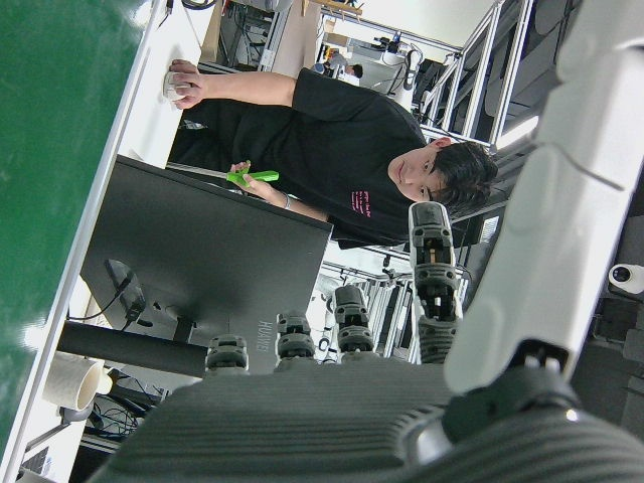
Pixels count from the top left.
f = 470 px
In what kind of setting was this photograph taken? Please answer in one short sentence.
The photograph was taken indoors in what appears to be a workshop or laboratory.
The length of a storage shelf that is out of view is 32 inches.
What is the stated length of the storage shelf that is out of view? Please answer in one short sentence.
The storage shelf is stated to be 32 inches long.
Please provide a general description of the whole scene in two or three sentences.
The view is turned sideways and shows a person in a black T-shirt at a white table, holding an object with a bright green part. The back of a dark monitor stands nearby, and a light-coloured mug is also in view. Grey mechanical fingers and a large white mechanical part occupy the foreground.
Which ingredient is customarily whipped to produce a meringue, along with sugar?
Egg whites
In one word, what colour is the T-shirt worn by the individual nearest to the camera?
Black
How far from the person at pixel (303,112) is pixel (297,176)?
176 millimetres.
